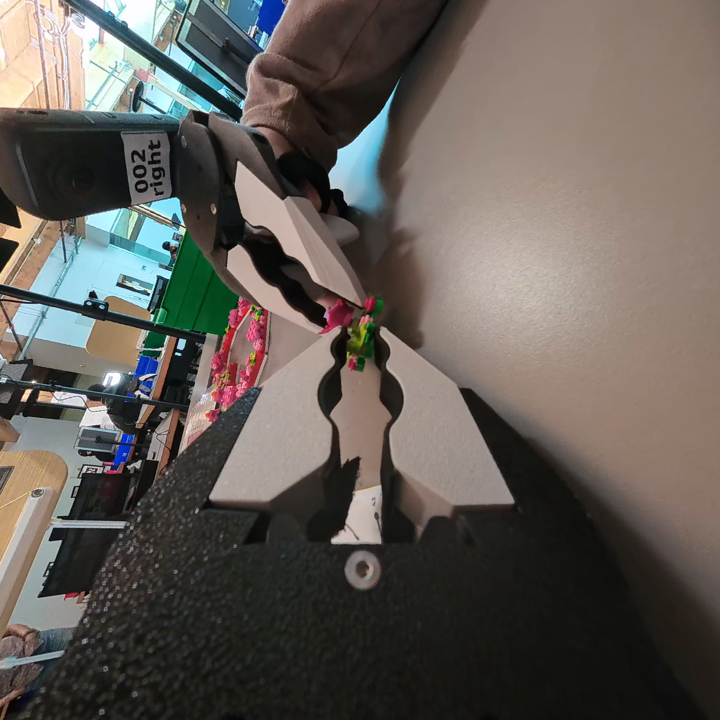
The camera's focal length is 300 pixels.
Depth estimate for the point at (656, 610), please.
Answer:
Approximately 6.7 cm.
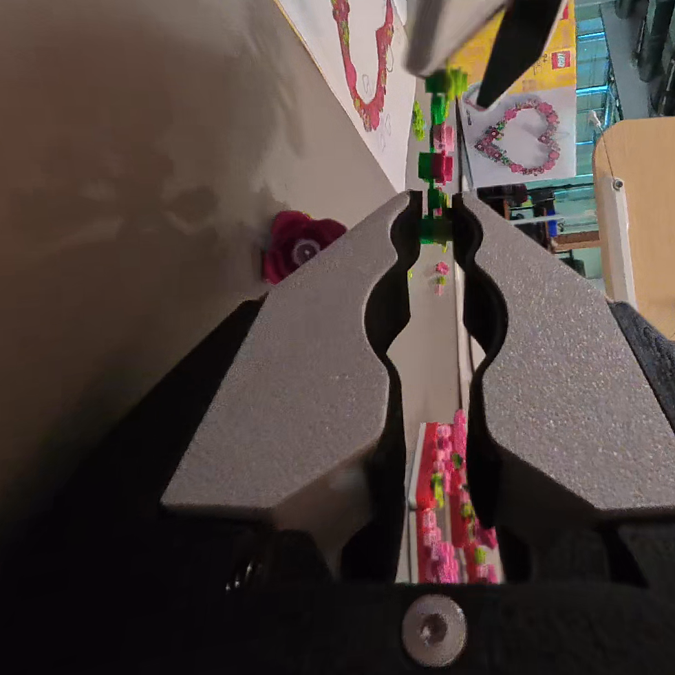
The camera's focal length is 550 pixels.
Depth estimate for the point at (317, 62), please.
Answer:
Approximately 19.0 cm.
